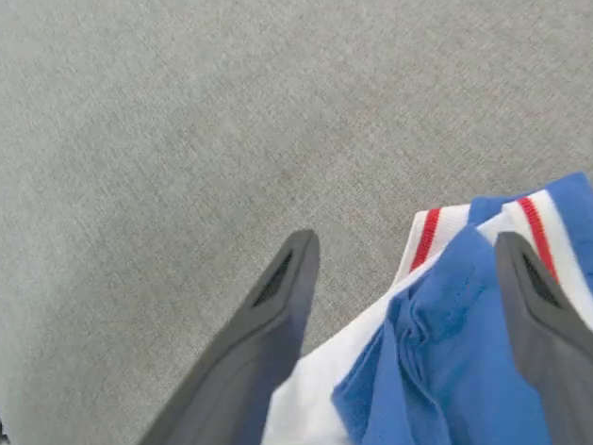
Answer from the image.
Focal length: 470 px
The spot at pixel (x=274, y=191) or the spot at pixel (x=276, y=324): which one is nearer the camera?
The spot at pixel (x=276, y=324).
The spot at pixel (x=391, y=337) or the spot at pixel (x=76, y=159): which one is nearer the camera?
The spot at pixel (x=391, y=337).
The crumpled blue-and-white jersey garment at (x=446, y=412) or the spot at pixel (x=172, y=218): which one is nearer the camera?
The crumpled blue-and-white jersey garment at (x=446, y=412).
The spot at pixel (x=494, y=216) or the spot at pixel (x=275, y=205): which one is nearer the camera?
The spot at pixel (x=494, y=216).
